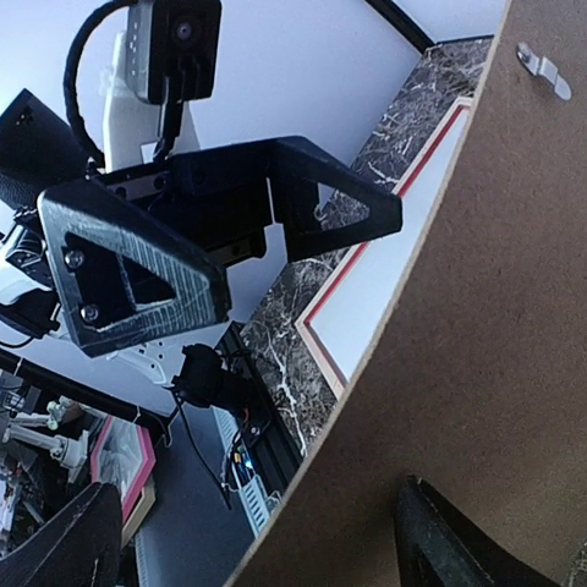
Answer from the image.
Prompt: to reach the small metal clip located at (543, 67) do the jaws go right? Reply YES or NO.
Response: YES

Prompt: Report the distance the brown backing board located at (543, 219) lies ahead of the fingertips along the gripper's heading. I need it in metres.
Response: I'd say 0.042m.

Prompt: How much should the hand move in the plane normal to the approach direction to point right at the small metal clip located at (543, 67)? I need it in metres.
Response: The in-plane displacement from the gripper axis to the small metal clip located at (543, 67) amounts to 0.089m to the right and 0.110m up.

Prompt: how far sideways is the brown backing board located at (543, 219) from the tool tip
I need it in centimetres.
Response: Roughly 8.5cm to the right for the brown backing board located at (543, 219).

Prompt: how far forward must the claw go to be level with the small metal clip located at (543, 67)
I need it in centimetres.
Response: It's 5.6cm.

